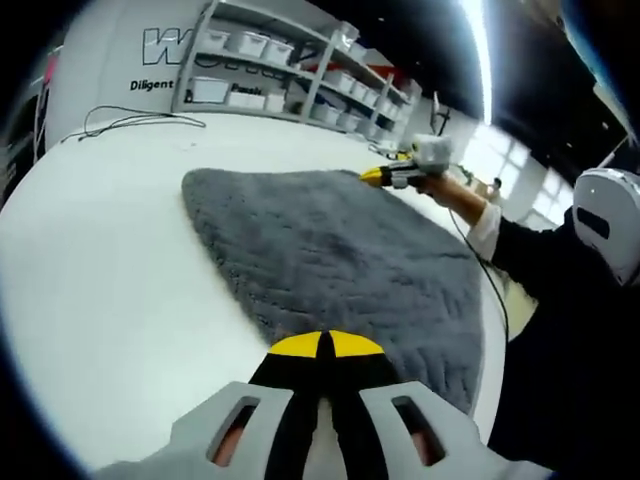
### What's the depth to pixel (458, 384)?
4.0 in

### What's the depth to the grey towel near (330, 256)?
7.1 in

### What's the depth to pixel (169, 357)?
3.1 in

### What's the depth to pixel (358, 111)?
144.6 in

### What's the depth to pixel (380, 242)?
9.0 in

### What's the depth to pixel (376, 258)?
7.9 in

